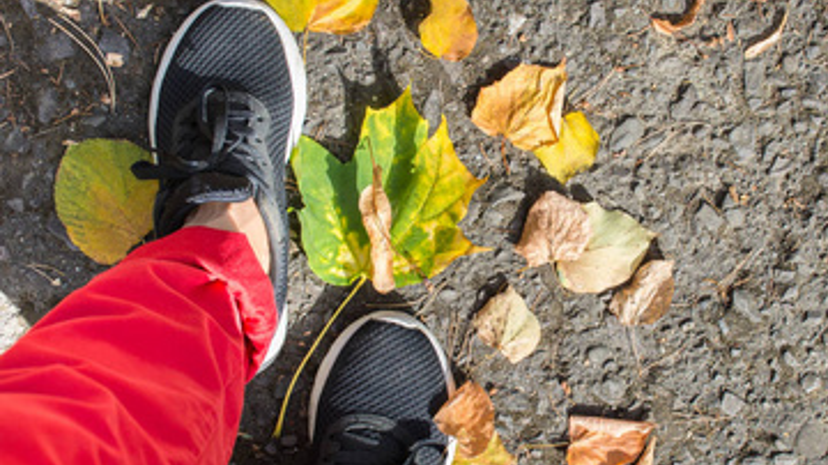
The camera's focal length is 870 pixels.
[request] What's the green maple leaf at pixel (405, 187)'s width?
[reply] 11.9 centimetres
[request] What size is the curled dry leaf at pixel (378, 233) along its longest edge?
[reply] 8.1 centimetres
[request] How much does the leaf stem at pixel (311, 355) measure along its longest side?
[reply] 12.9 centimetres
